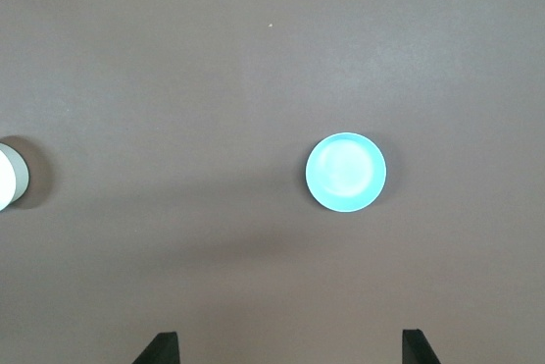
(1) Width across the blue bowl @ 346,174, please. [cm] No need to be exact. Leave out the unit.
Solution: 13
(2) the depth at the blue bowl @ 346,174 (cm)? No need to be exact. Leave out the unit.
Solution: 60
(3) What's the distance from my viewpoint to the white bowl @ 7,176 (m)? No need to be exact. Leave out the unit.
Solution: 0.56
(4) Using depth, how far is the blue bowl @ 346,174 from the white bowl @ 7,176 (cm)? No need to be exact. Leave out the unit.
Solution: 51
